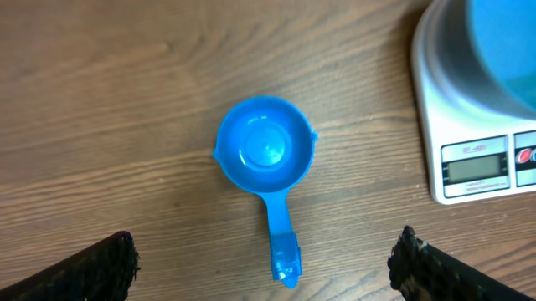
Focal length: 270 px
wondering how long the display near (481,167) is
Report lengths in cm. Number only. 5
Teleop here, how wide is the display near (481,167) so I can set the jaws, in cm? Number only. 2
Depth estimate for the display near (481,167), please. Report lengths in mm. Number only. 271
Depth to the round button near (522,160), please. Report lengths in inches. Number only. 11
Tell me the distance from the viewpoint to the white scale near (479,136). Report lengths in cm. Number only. 27
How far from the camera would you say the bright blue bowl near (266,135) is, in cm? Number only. 29
